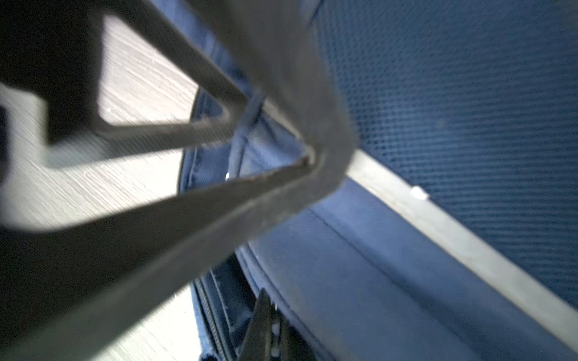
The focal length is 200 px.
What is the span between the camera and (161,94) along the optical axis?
18.0 cm

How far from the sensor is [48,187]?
218 mm

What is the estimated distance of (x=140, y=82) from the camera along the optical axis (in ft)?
0.61

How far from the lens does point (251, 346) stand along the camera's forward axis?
0.06 m

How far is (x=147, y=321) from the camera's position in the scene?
0.19 m

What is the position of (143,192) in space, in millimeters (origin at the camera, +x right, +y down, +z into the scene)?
(-124, 9, 187)

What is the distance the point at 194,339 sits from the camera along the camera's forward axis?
0.18 meters

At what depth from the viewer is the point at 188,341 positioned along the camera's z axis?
17.8 centimetres

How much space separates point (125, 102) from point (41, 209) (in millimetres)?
154

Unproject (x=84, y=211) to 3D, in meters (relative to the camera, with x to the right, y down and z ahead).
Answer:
(-0.197, 0.028, 0.206)

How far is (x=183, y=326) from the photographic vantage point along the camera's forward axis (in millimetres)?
179

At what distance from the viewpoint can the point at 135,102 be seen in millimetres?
188

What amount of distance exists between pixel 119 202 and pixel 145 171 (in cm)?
4.2

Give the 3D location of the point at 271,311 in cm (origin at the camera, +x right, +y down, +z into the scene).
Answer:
(-0.2, 4.7, 7.9)
